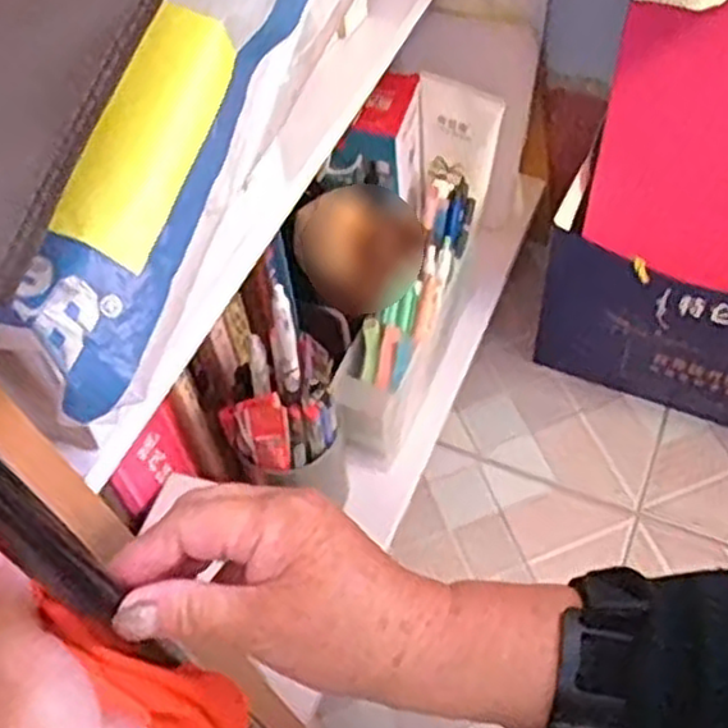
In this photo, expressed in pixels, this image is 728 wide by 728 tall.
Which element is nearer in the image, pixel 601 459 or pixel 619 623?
pixel 619 623

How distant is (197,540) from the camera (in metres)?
0.331

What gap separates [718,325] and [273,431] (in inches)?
14.71

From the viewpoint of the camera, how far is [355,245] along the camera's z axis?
26.57 inches

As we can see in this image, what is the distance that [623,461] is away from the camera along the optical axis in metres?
0.820

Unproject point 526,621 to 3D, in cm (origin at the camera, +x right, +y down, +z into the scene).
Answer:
(5.9, 9.3, 32.5)

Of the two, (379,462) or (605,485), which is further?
(605,485)

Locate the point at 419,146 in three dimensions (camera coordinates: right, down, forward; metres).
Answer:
(0.048, -0.187, 0.756)

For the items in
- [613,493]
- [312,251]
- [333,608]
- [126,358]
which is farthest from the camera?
[613,493]

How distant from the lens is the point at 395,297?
0.709m

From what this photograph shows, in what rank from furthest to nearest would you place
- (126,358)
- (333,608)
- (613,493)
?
(613,493) → (333,608) → (126,358)

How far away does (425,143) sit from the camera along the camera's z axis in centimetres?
75.2

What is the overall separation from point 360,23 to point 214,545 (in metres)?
0.339

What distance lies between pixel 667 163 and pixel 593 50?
119mm

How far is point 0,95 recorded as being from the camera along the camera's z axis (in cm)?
24.1

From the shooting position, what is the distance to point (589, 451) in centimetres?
82.9

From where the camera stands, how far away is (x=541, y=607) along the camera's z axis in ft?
1.085

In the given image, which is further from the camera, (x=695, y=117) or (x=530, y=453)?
(x=530, y=453)

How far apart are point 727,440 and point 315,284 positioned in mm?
420

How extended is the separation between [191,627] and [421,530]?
1.608 feet

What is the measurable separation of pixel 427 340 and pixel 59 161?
48.0cm

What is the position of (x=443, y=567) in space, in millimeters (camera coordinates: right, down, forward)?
(69, 174, 773)

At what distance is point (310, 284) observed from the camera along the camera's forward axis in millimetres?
676
